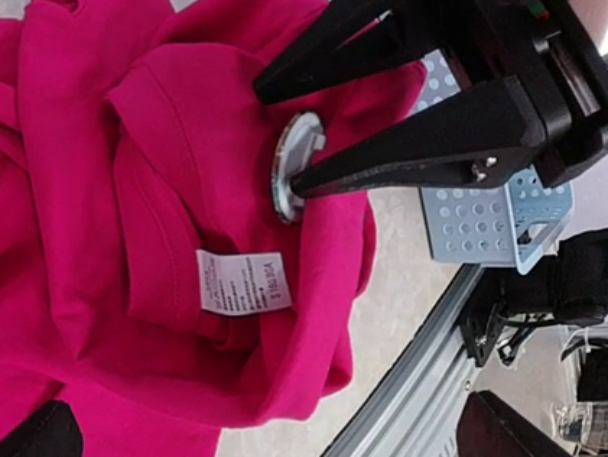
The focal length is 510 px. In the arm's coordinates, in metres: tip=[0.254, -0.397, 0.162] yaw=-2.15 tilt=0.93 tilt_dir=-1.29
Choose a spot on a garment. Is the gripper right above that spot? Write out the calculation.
Garment: pixel (18, 182)
Spot straight below the gripper: (65, 354)
Error right in the image ≈ -0.016 m
Error up in the image ≈ 0.068 m
Image right, in the arm's axes = (cos(yaw), sin(yaw)) = (cos(-2.15), sin(-2.15)) = (-0.547, -0.837)
Image up, in the arm's axes = (-sin(yaw), cos(yaw)) = (0.837, -0.547)
Move = error right × image right + error up × image up = -0.016 × (-0.547, -0.837) + 0.068 × (0.837, -0.547) = (0.066, -0.024) m
Target = tip + move = (0.254, -0.397) + (0.066, -0.024) = (0.320, -0.421) m
Length of the move = √(0.066² + (-0.024)²) = 0.070 m
Lined up (within 0.02 m)? 0.070 ≥ 0.02, so no
